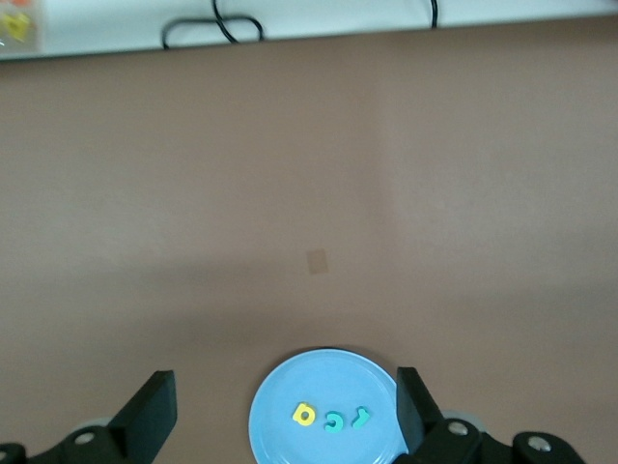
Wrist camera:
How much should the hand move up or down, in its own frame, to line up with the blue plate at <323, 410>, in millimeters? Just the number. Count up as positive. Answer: -185
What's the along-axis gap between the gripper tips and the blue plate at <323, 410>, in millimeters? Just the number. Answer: 293
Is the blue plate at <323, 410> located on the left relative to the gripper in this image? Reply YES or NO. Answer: NO
